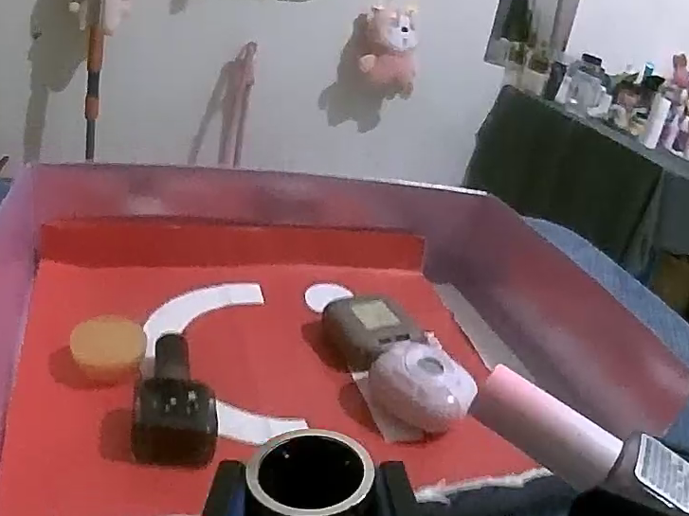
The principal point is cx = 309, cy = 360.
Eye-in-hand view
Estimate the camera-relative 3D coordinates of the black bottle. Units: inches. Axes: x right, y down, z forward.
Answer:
(-2.1, 1.2, 8.9)
